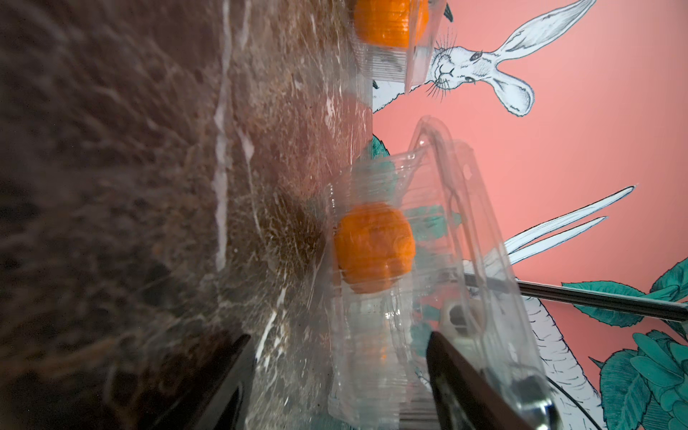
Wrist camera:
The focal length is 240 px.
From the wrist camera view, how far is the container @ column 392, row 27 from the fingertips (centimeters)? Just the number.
23.2
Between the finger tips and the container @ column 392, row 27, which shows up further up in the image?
the container @ column 392, row 27
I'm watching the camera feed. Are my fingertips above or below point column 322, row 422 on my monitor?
above
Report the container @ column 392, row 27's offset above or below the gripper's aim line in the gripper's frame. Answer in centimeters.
up 12.4
